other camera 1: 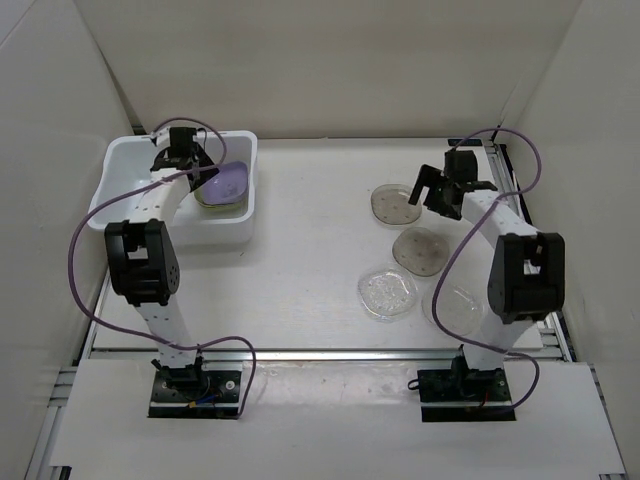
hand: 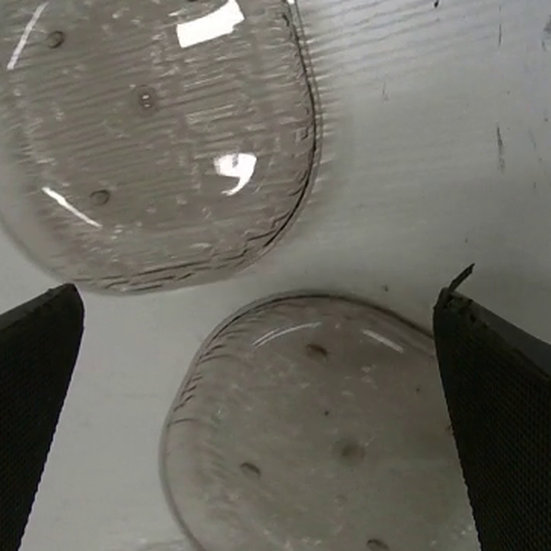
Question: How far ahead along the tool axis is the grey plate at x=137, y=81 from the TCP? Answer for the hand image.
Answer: 4.3 inches

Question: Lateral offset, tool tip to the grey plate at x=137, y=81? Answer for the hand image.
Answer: Left by 2.0 inches

